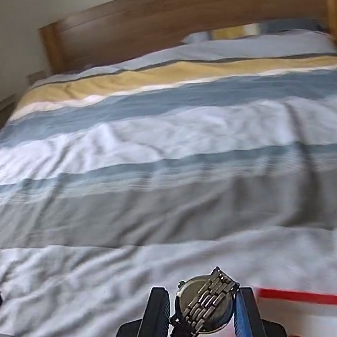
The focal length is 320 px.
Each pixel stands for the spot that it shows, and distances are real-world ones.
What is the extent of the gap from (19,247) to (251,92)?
0.809 meters

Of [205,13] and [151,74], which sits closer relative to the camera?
[151,74]

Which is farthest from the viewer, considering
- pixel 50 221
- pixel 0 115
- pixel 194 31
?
pixel 0 115

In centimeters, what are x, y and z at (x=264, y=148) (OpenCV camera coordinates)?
(18.9, -4.3, 61.1)

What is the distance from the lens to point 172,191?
1.837ft

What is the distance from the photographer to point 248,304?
0.099 metres

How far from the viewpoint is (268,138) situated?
25.47 inches

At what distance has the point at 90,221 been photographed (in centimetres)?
54.5

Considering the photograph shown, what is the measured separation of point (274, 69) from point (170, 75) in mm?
451

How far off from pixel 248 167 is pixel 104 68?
1.261m

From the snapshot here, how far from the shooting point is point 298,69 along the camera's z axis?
3.749 feet

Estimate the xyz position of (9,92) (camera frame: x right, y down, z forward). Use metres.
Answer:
(-1.220, -0.617, 2.162)

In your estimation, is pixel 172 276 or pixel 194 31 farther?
pixel 194 31

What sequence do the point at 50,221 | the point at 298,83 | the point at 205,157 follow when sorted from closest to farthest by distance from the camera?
1. the point at 50,221
2. the point at 205,157
3. the point at 298,83

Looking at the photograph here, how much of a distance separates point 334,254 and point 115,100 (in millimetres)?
1101

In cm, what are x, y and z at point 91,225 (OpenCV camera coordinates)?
(-13.5, 9.6, 53.0)

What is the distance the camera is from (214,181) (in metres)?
0.549

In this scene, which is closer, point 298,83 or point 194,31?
point 298,83

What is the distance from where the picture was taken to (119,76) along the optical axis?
4.903 feet

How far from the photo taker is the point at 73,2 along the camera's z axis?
176.8 cm

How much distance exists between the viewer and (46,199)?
26.02 inches

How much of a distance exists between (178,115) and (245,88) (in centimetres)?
28.1

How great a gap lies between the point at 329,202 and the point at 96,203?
0.412m
